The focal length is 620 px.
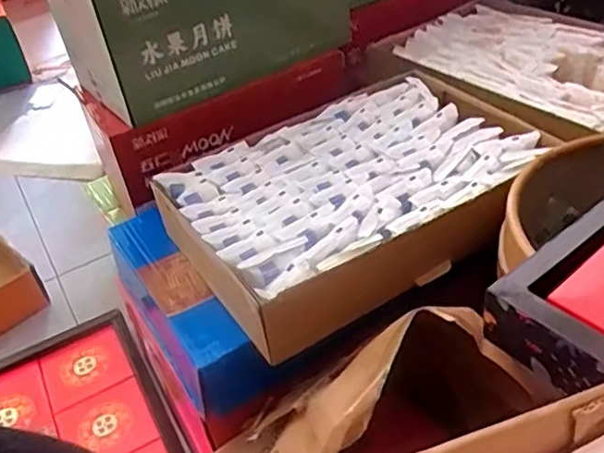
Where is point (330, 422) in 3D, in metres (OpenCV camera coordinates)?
(0.027, 0.182, 0.578)

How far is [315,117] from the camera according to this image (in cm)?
94.2

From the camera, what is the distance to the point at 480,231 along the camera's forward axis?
2.403 ft

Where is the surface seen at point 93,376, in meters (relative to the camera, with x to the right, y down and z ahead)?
(-0.340, 0.245, 1.024)

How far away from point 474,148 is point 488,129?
0.182 feet

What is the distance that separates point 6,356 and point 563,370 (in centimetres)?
97.4

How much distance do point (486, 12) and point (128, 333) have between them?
2.930 feet

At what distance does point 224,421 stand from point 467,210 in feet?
1.250

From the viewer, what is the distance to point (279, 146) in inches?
35.07

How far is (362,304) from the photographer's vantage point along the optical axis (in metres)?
0.706

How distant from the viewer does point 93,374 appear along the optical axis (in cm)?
102.5

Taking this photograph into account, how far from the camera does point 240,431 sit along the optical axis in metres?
0.747

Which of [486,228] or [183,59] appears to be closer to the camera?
[486,228]

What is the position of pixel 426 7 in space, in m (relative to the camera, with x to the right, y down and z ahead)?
(0.263, -0.460, 1.300)

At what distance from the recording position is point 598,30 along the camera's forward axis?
1.046 metres

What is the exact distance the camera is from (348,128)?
91.1 cm

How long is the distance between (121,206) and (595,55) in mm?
852

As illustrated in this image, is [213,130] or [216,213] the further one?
[213,130]

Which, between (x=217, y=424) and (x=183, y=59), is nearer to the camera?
(x=217, y=424)

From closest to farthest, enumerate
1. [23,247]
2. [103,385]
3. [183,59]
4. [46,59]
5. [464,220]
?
[464,220], [183,59], [103,385], [23,247], [46,59]

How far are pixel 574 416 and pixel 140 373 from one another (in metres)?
0.799

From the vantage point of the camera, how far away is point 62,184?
164.5 cm

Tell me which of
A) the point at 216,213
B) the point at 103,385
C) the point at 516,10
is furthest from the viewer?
the point at 516,10
